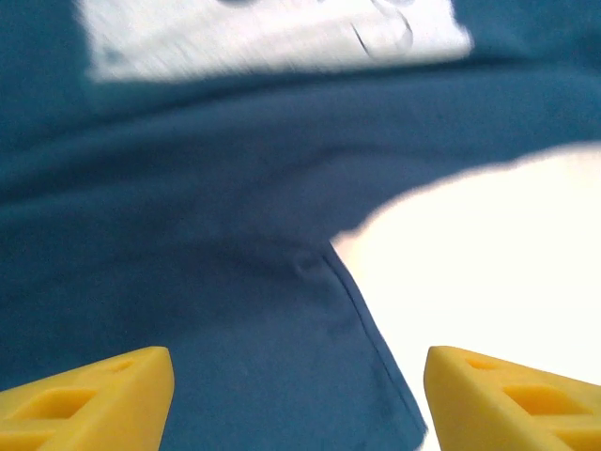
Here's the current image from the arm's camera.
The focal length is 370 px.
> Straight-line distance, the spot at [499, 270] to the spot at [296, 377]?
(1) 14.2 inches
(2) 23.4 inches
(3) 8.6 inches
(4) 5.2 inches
4
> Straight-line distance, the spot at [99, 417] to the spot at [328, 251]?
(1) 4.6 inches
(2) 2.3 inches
1
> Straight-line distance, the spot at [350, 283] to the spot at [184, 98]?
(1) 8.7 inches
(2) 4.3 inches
2
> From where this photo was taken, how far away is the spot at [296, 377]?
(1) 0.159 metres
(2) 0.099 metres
1
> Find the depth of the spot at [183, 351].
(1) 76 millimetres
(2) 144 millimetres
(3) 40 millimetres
2
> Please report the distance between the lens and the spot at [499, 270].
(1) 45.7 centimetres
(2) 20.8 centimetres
2
